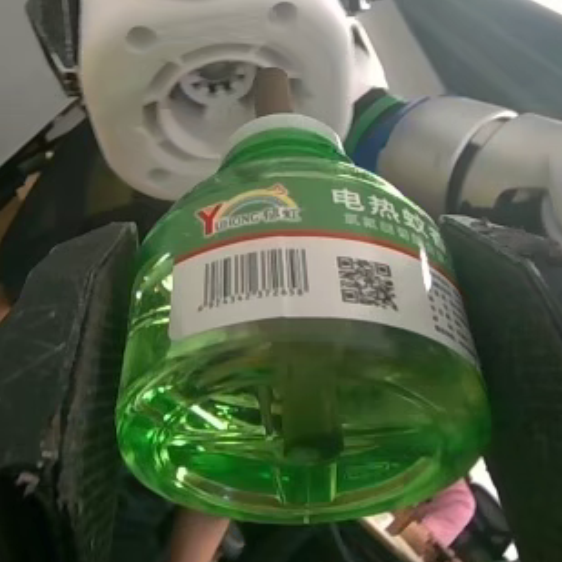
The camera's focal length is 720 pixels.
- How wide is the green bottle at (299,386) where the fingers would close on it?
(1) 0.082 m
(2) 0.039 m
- 2
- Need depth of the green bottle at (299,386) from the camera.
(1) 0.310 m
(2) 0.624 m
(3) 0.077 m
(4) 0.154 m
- 3
